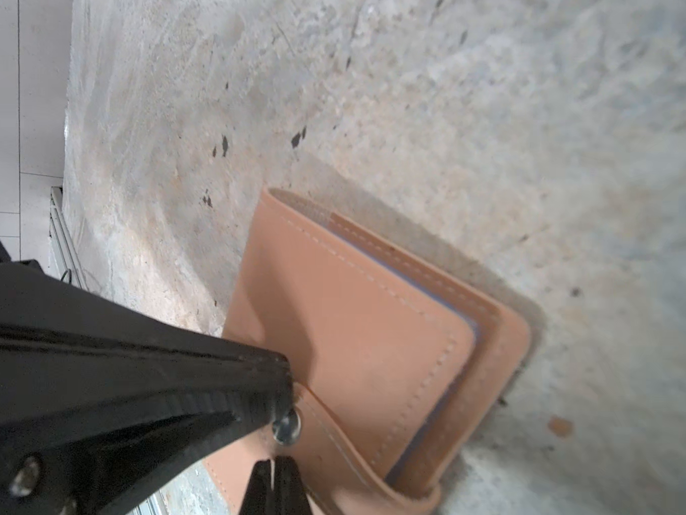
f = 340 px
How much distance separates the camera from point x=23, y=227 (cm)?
About 43.7 cm.
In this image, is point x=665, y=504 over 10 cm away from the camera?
No.
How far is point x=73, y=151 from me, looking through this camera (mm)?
About 347 mm.
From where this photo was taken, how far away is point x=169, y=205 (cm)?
About 18.5 cm.
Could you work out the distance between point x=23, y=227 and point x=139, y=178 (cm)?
About 41.0 cm.
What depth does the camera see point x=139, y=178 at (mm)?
About 215 mm.
